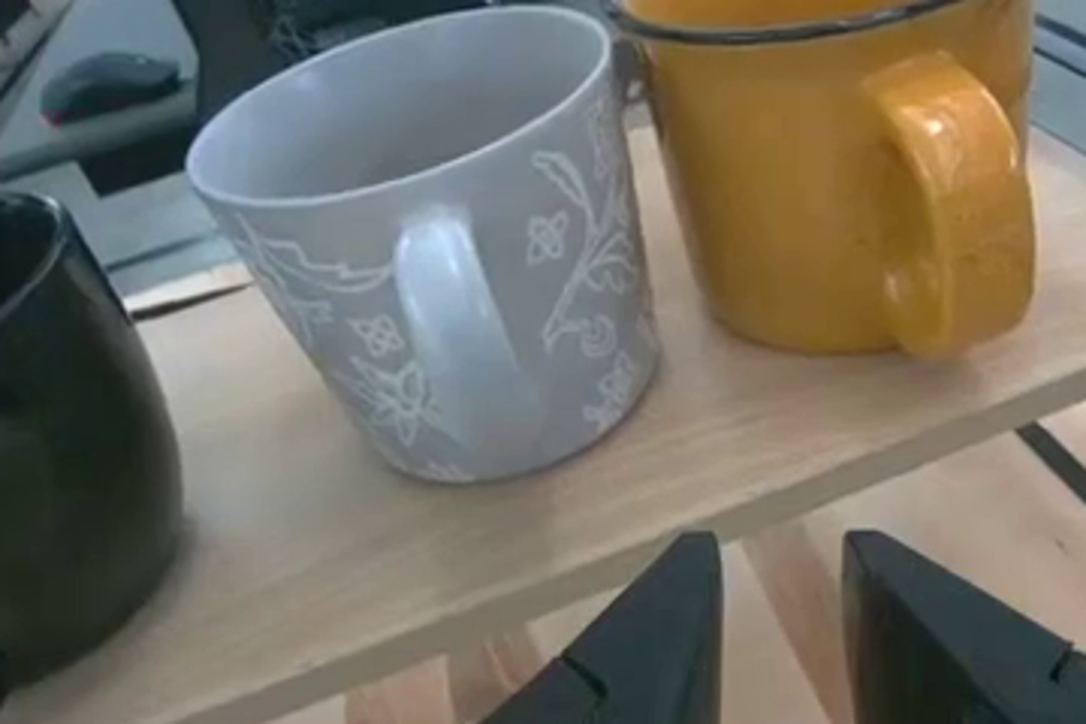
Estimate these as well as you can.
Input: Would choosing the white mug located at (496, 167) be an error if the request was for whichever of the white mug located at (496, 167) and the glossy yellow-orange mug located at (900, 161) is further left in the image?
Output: No
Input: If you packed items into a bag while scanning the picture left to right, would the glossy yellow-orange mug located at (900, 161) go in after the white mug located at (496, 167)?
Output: Yes
